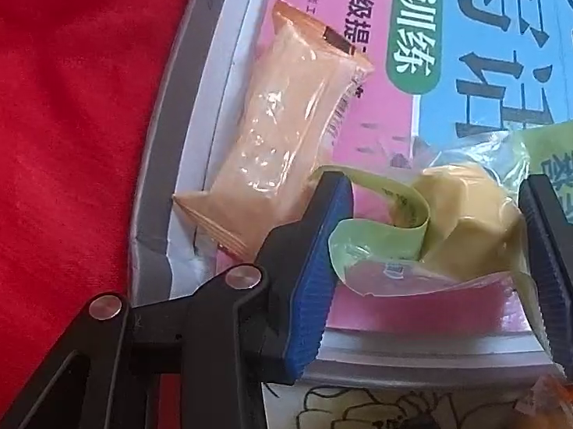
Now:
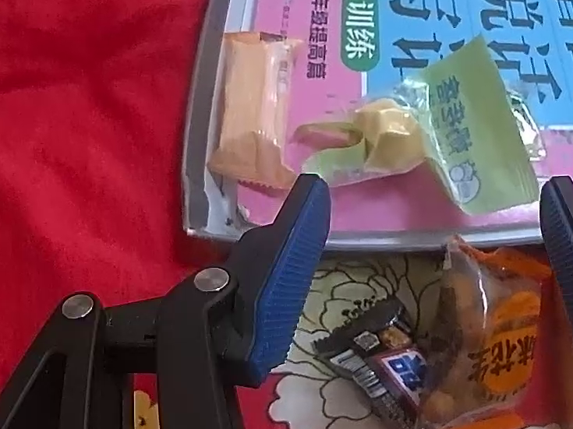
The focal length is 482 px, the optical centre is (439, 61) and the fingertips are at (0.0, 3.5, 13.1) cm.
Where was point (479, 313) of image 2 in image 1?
out of view
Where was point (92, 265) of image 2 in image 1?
[1, 331]
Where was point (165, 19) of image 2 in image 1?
out of view
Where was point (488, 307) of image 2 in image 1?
out of view
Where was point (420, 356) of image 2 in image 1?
out of view
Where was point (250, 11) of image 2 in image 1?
out of view
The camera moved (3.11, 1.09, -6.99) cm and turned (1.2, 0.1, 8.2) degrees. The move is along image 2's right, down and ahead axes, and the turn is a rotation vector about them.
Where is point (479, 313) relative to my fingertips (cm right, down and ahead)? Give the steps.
Match in image 1: out of view, so can't triangulate
Depth ≈ 14.8 cm
Right of the camera ≈ 1.4 cm
Down from the camera ≈ 8.6 cm
From the fingertips = (right, down, depth) - fingertips = (1.4, 8.6, 14.8) - (0.0, 3.5, 13.1) = (1.4, 5.1, 1.7) cm
Would the fingertips close on that exact spot? no
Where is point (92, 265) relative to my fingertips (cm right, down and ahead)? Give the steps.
Match in image 1: (1, 331)
Lens distortion: too large to triangulate
Depth ≈ 13.8 cm
Right of the camera ≈ -13.4 cm
Down from the camera ≈ 7.9 cm
From the fingertips = (right, down, depth) - fingertips = (-13.4, 7.9, 13.8) - (0.0, 3.5, 13.1) = (-13.4, 4.4, 0.7) cm
Would the fingertips close on that exact spot? no
